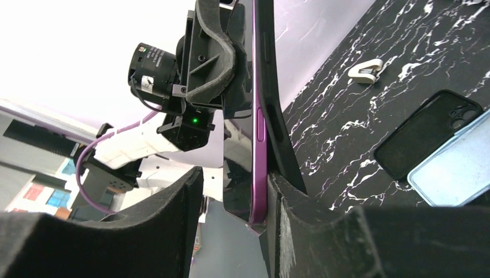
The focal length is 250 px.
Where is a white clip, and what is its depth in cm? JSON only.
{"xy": [363, 72], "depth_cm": 53.2}
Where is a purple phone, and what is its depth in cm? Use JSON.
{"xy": [245, 131], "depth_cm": 14.5}
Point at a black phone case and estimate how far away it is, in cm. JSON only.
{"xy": [448, 111], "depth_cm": 37.5}
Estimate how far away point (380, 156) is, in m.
0.438
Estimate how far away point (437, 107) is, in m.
0.390
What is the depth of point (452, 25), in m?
0.430
